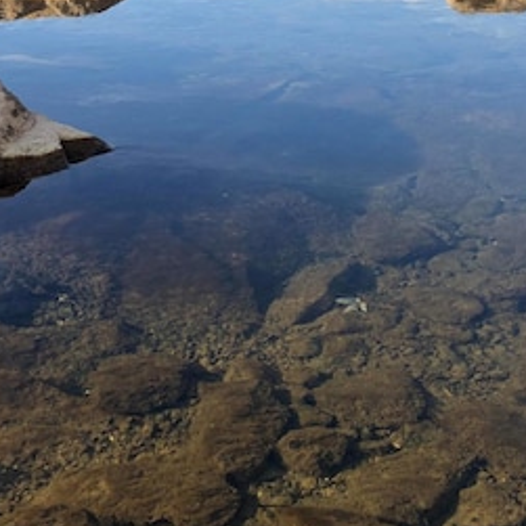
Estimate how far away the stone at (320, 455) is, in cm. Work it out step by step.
Edge pixels: (277, 449), (353, 449)
True size ≈ 28.0 cm
Apparent size = 353 − 277 = 76 px
Focal length ≈ 960 px
Depth = focal length × true size / apparent size = 960 × 28.0 / 76 = 353.7 cm
